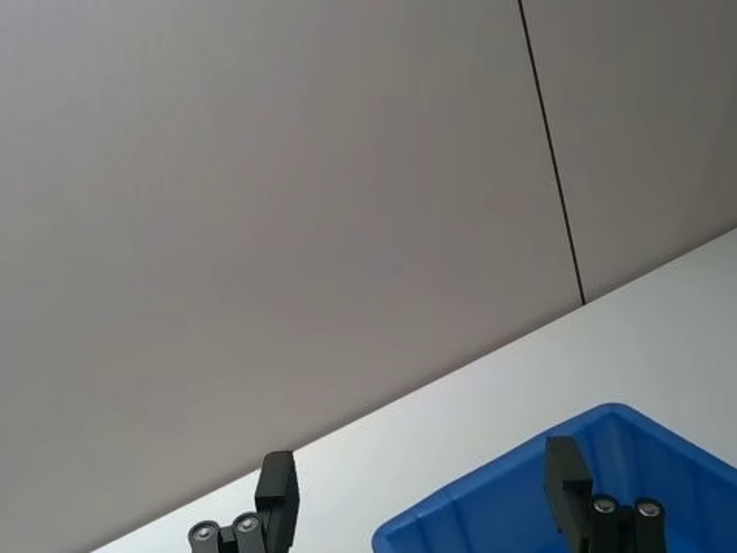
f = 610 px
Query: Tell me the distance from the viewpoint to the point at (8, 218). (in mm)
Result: 459 mm
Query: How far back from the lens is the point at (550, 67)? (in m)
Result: 0.595 m
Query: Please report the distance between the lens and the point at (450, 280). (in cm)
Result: 60.9 cm
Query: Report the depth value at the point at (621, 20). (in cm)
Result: 60.7 cm
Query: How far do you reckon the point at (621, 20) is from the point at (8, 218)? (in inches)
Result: 23.3 in
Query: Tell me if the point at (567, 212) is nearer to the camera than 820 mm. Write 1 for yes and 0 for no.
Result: 1
